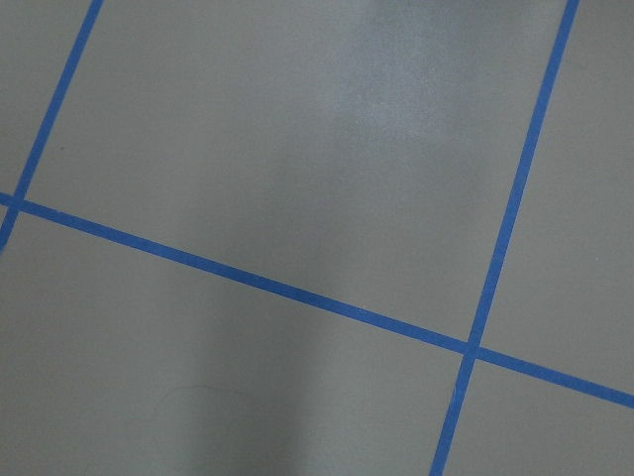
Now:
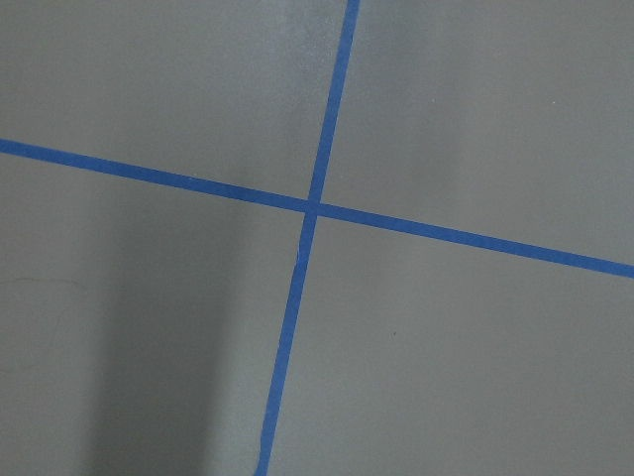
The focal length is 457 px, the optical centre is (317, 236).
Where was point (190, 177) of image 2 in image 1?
[360, 308]
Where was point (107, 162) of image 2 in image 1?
[286, 286]
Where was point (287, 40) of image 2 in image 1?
[462, 187]
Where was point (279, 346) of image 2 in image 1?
out of view
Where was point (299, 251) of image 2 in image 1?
[455, 391]
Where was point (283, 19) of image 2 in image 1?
[460, 167]
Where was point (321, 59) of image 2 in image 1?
[493, 209]
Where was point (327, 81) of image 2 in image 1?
[497, 230]
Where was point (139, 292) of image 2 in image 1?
[301, 411]
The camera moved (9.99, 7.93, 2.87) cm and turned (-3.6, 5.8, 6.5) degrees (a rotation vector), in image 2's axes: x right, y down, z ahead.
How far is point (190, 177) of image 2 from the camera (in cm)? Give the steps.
In image 1: (360, 308)
Lens distortion: small
Without the rotation = (360, 308) rotated by (3.6, -5.8, -6.5) degrees = (320, 276)
Parallax in x = 320 - 190 = 130 px
Pixels from centre = 320 - 317 = 3 px
Depth = (focal length × move right - pixels from centre × move ahead) / parallax = (457 × 9.99 - 3 × 2.87) / 130 = (4565.43 - 8.61) / 130 = 4556.82 / 130 = 35.1 cm
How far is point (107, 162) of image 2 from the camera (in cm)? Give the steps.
In image 1: (286, 286)
Lens distortion: small
Without the rotation = (286, 286) rotated by (3.6, -5.8, -6.5) degrees = (244, 263)
Parallax in x = 244 - 107 = 137 px
Pixels from centre = 244 - 317 = -73 px
Depth = (focal length × move right - pixels from centre × move ahead) / parallax = (457 × 9.99 - (-73) × 2.87) / 137 = (4565.43 - (-209.51)) / 137 = 4774.94 / 137 = 34.9 cm
